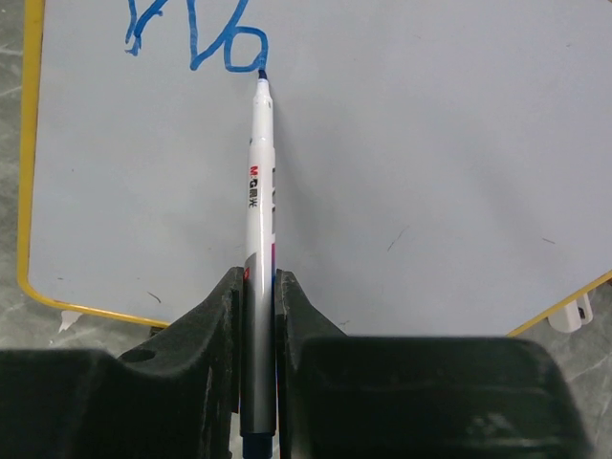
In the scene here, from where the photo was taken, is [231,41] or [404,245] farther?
[404,245]

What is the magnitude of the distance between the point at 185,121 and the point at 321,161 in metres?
0.062

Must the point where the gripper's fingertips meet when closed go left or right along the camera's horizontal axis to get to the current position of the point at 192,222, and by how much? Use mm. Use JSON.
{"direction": "left", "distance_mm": 41}

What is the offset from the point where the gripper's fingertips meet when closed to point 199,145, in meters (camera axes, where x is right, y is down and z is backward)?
(-0.030, -0.053, -0.024)

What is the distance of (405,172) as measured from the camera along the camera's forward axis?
202 millimetres

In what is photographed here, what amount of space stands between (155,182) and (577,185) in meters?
0.210

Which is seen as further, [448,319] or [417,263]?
[448,319]

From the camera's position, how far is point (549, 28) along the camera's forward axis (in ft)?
0.516

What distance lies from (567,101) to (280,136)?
123 mm

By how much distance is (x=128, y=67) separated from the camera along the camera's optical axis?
144 millimetres

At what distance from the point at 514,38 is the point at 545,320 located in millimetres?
424

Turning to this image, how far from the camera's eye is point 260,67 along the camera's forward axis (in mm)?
153

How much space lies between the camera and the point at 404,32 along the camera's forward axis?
151 millimetres

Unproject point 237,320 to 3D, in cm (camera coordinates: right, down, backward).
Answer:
(-2.1, 2.7, -12.4)

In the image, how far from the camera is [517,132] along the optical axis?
0.192 m

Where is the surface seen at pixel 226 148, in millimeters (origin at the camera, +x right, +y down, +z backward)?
(-34, -35, -176)

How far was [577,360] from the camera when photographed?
0.512 meters

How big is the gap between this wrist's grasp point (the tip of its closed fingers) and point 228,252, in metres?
0.082

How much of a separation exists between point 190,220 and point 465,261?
0.168 m

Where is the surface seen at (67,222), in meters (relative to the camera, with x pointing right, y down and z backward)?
(-0.117, -0.003, -0.195)

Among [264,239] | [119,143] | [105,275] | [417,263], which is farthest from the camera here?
[417,263]

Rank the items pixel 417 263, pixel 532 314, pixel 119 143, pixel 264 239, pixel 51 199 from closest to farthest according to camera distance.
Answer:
pixel 264 239
pixel 119 143
pixel 51 199
pixel 417 263
pixel 532 314

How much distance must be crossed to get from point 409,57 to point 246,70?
0.204 feet

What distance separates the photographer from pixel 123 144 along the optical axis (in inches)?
6.53

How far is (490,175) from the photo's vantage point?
0.692 feet

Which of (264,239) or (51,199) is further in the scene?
(51,199)

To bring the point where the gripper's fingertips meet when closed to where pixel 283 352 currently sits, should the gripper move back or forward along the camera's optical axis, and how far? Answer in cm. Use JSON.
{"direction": "back", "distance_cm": 4.6}
